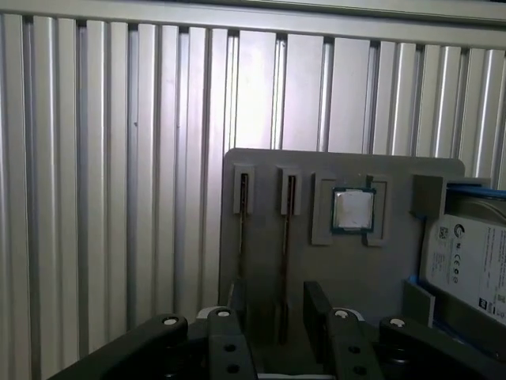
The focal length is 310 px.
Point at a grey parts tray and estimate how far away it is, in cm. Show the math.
Pixel: (360, 268)
Edge pixels: (221, 258), (416, 268)
Size in the image = sqrt((416 - 221)^2 + (268 - 258)^2) = 195 px
Physical size ≈ 16.9 cm
Depth = focal length * physical size / size in the image = 310 * 16.9 / 195 = 26.9 cm
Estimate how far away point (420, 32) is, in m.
0.257
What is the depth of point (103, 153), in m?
0.252
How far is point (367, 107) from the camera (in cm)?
26.2
